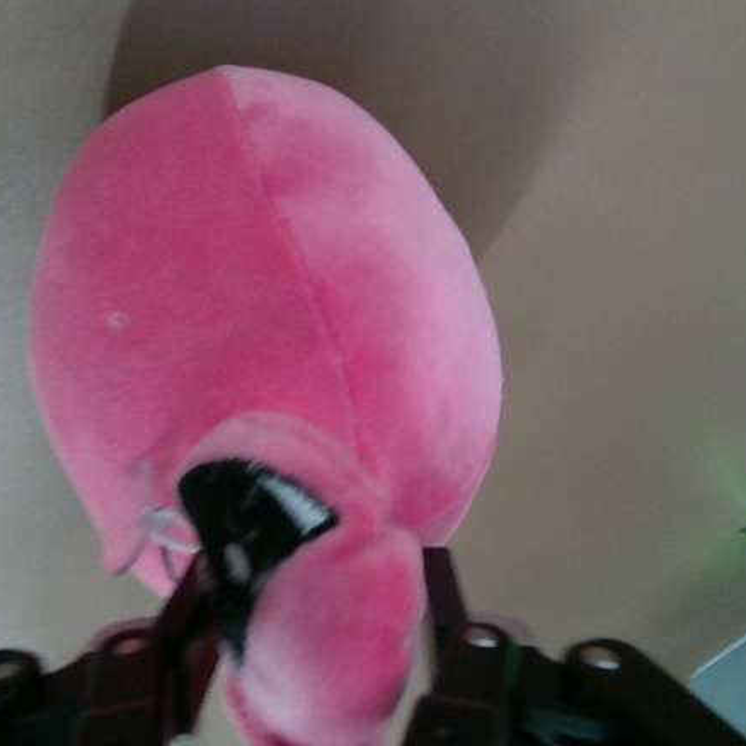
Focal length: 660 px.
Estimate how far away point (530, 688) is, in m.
0.108
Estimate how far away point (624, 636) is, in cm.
64.0
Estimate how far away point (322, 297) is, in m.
0.155
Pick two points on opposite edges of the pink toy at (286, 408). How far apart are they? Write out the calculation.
Real size: about 11.8 cm
Edges: (81, 497), (491, 320)
Size in pixels = sqrt((491 - 81)^2 + (497 - 320)^2) = 447 px
